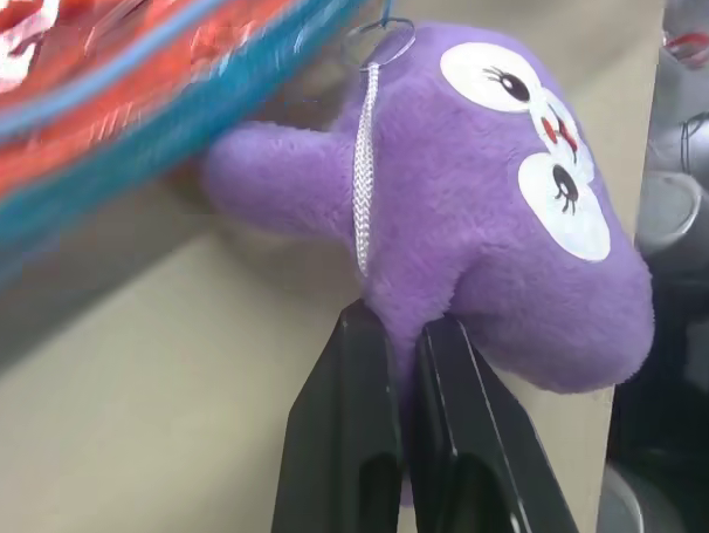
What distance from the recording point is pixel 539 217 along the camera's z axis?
0.288ft

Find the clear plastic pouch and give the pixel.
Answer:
[160,96]

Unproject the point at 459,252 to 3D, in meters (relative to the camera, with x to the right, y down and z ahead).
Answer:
(0.019, -0.003, 0.085)

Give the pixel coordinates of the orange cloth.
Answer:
[54, 59]

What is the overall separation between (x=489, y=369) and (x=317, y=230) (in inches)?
1.73

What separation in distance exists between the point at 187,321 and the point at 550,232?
0.09 m

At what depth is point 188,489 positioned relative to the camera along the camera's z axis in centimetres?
11.2

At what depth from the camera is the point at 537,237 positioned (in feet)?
0.28

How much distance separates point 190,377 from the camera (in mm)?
119

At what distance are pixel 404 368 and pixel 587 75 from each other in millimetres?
171

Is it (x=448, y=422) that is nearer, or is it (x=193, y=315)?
(x=448, y=422)

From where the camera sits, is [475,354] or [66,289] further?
[66,289]

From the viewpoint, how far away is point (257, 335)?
0.12m

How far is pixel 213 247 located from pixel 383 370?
76 millimetres

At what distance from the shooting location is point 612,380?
9.5 centimetres

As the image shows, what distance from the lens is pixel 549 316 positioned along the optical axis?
0.289ft

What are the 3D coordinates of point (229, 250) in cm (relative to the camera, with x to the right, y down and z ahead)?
(-3.4, -0.5, 12.7)

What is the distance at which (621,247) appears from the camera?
0.325 ft

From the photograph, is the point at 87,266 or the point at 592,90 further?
the point at 592,90
